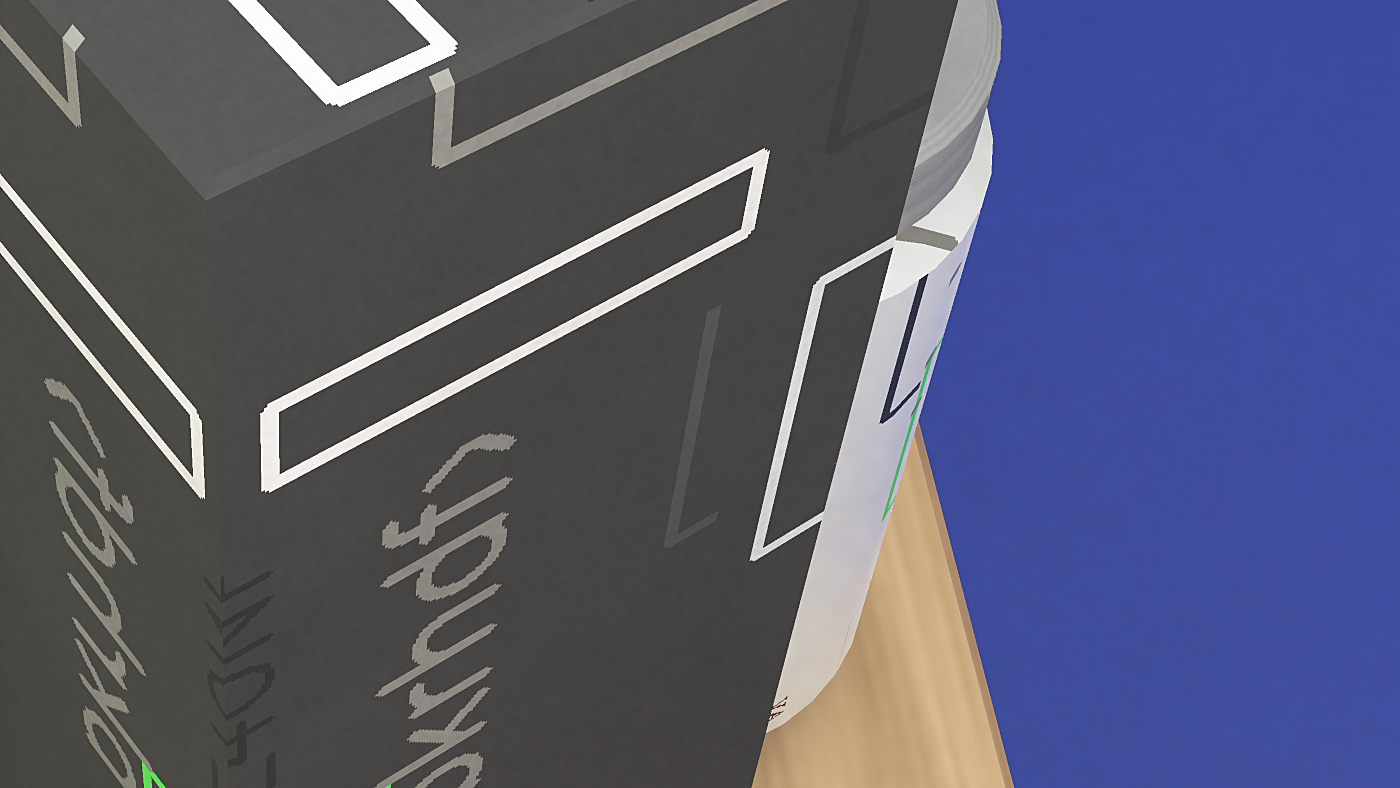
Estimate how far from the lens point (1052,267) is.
130.4 cm
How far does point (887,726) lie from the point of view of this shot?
38.1 cm
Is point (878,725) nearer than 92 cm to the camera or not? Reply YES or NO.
YES
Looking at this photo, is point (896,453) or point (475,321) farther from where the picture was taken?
Point (896,453)
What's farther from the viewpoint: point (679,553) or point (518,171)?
Point (679,553)
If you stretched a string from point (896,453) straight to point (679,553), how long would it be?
9.8 cm
